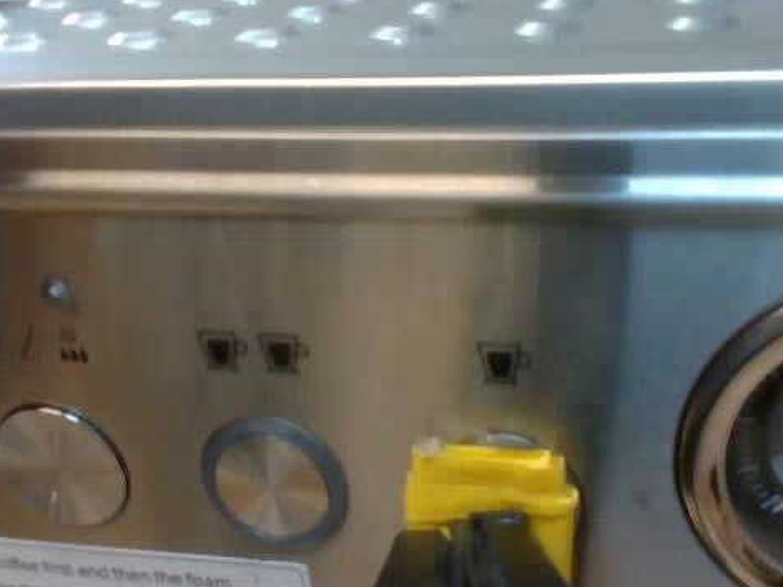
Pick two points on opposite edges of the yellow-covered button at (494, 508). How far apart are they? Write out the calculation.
Physical span ≈ 2.1 cm
Opposite edges: (406, 499), (576, 517)
Span in the image = √((576 - 406)² + (517 - 499)²) = 171 px
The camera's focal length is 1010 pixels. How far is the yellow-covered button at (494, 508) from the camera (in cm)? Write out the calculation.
Distance from the camera = focal length × physical span / span in the image = 1010 × 2.1 / 171 = 12.4 cm
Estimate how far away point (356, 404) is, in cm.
12.4
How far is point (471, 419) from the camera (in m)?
0.12
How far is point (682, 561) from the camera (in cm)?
12.6
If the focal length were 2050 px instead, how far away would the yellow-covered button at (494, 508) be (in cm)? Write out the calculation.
Distance from the camera = focal length × physical span / span in the image = 2050 × 2.1 / 171 = 25.2 cm
